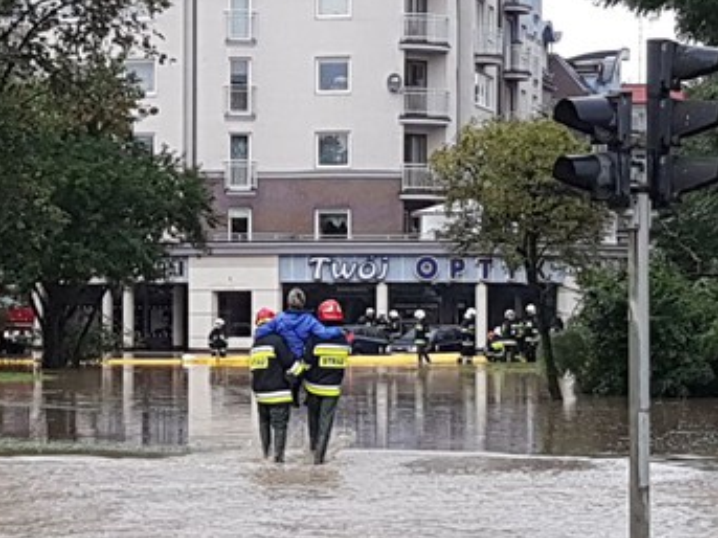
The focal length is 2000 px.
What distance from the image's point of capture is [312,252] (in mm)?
73370

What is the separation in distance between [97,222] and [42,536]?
39.6m

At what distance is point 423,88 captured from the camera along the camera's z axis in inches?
2991

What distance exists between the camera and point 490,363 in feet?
206

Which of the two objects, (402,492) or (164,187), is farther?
(164,187)

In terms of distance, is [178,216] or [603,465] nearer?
[603,465]

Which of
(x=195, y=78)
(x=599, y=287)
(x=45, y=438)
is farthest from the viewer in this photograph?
(x=195, y=78)

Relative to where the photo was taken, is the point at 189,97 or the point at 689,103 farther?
the point at 189,97

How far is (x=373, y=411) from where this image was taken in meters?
35.8

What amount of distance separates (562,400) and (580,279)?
3.26 meters

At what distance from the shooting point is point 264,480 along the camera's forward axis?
19.9 meters

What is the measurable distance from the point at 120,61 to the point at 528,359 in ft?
130

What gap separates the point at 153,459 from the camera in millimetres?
23025

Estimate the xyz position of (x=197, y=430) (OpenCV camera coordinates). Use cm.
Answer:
(-240, 241, 2974)

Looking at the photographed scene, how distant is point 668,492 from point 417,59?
191 ft

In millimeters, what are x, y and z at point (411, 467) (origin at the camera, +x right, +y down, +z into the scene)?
(571, 2177, 21936)

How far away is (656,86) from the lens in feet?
35.6

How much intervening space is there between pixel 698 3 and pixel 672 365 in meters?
15.8

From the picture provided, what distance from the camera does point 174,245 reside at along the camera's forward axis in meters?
71.3

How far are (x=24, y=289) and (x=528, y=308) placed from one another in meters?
25.6

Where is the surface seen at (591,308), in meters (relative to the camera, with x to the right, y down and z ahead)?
(4.86, 0.83, 42.12)

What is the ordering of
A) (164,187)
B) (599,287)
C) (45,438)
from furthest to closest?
(164,187), (599,287), (45,438)

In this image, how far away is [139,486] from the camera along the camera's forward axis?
62.7 feet
